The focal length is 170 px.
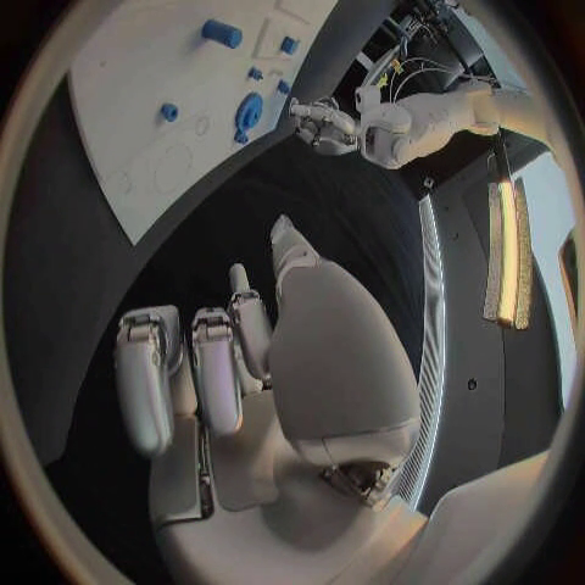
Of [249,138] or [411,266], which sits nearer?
[249,138]

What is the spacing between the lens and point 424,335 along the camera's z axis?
120.4cm

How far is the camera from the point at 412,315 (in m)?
1.143

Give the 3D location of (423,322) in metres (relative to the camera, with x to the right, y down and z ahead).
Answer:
(1.272, 0.224, 1.227)

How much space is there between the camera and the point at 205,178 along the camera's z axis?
27.7 cm

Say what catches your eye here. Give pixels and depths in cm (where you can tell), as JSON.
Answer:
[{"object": "board", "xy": [134, 110]}, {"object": "gear", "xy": [249, 116], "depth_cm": 21.3}]

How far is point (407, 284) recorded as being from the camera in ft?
3.918

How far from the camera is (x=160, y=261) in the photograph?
0.254 meters

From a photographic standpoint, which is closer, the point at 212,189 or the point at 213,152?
the point at 213,152

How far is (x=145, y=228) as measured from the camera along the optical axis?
18.1 centimetres

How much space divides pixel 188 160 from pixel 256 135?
194 millimetres

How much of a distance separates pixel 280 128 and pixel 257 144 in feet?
0.353

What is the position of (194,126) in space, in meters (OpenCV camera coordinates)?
(-0.121, -0.173, 0.151)

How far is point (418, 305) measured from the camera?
1233mm

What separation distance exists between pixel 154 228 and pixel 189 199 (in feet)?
0.293

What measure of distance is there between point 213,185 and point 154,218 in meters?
0.174

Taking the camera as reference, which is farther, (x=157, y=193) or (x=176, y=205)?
(x=176, y=205)

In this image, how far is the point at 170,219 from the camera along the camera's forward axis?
0.244m
